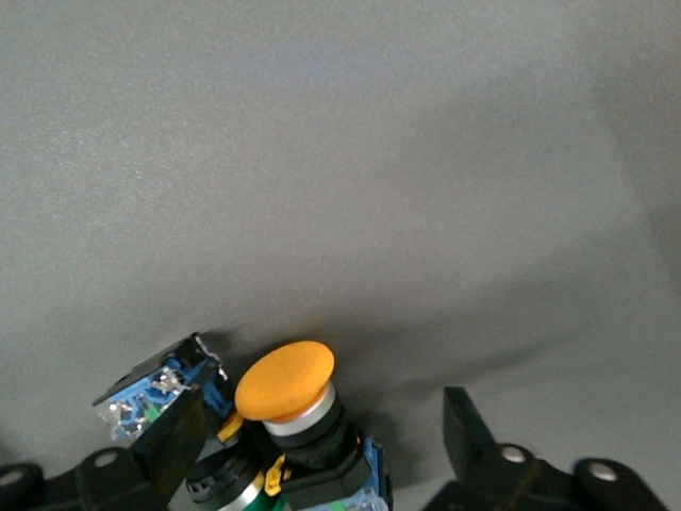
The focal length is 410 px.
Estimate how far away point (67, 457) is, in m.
0.186
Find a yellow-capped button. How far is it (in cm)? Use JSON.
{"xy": [284, 381], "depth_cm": 14.8}
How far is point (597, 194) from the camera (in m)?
0.147
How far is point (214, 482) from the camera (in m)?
0.155
